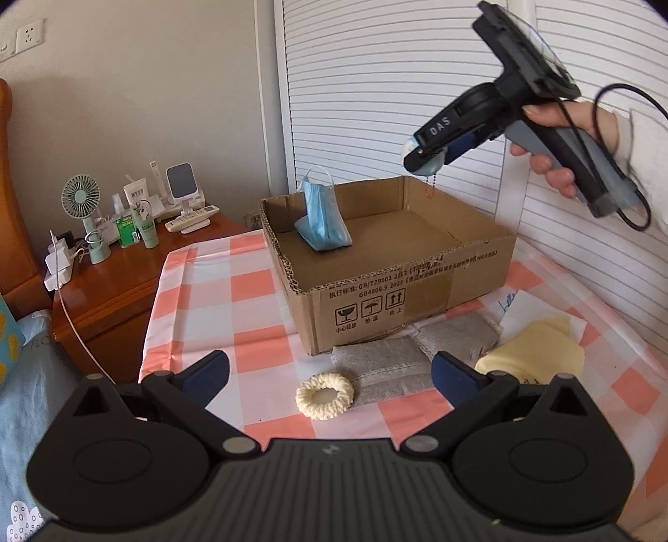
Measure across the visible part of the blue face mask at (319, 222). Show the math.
Real size ≈ 10.1 cm
Edges: (305, 175), (328, 250)
Apparent size = √((328 - 305)² + (250 - 175)²) = 78 px
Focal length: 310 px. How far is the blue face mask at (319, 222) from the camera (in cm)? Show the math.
Distance from the camera = focal length × real size / apparent size = 310 × 10.1 / 78 = 40.1 cm
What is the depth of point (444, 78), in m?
0.492
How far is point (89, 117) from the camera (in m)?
0.561
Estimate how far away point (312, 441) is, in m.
0.061
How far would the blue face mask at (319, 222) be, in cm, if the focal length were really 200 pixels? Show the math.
Distance from the camera = focal length × real size / apparent size = 200 × 10.1 / 78 = 25.9 cm
